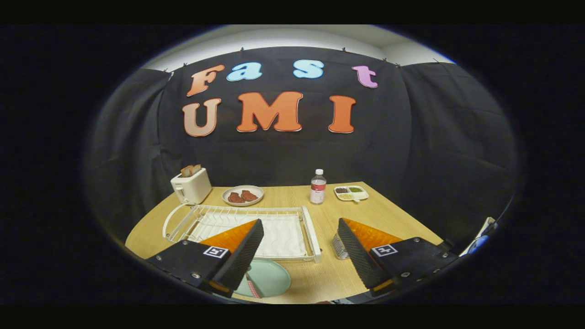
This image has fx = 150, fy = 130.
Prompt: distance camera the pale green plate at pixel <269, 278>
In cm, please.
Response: 24 centimeters.

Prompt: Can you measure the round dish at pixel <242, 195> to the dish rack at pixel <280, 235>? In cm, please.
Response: 31 centimeters.

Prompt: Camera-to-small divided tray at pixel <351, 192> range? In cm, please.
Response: 66 centimeters.

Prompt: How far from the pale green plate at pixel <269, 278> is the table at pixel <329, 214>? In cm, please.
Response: 34 centimeters.

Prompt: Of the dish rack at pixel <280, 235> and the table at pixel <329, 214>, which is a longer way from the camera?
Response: The table.

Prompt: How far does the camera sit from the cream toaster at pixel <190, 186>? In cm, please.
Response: 50 centimeters.

